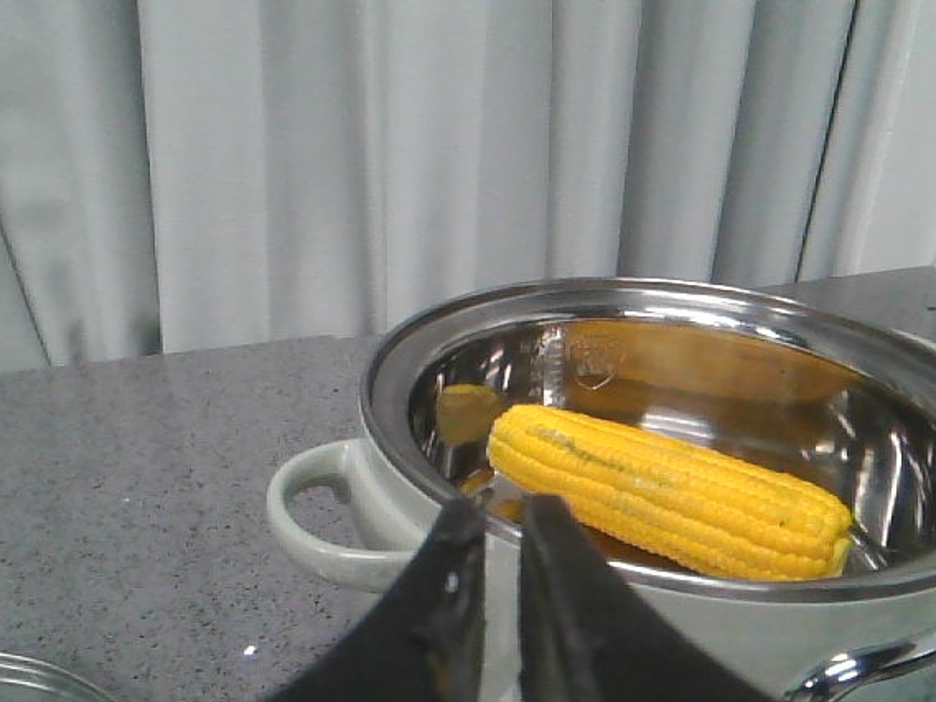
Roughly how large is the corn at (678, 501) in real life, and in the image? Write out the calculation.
Real size ≈ 15.4 cm
Opposite edges: (489, 440), (844, 556)
Apparent size = √((844 - 489)² + (556 - 440)²) = 373 px
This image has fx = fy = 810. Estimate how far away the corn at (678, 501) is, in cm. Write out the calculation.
Distance from the camera = focal length · real size / apparent size = 810 · 15.4 / 373 = 33.4 cm
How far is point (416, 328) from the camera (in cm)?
34.4
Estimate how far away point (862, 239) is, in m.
0.881
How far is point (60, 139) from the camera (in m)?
0.548
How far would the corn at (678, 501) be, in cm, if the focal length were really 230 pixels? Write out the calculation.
Distance from the camera = focal length · real size / apparent size = 230 · 15.4 / 373 = 9.5 cm
